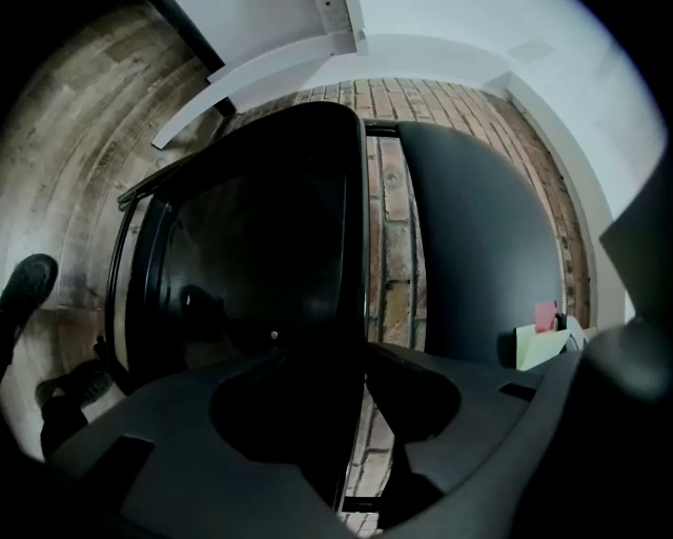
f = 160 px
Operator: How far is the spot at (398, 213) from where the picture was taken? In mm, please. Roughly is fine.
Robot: approx. 289 millimetres
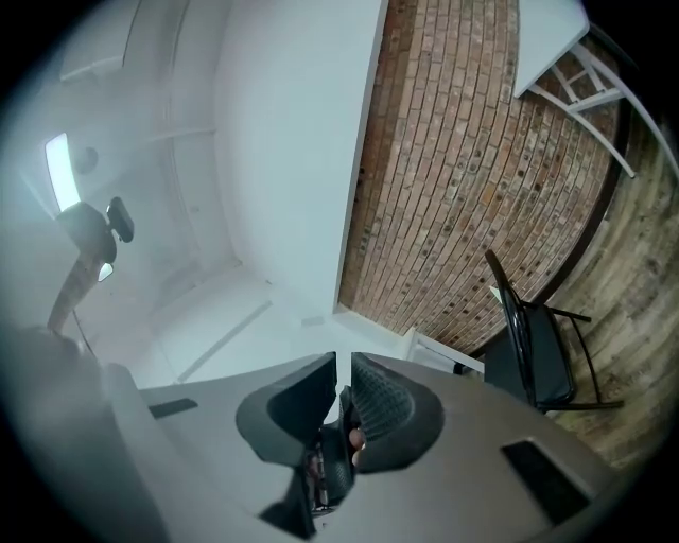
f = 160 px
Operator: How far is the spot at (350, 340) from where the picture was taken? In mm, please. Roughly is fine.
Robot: approx. 1361 millimetres
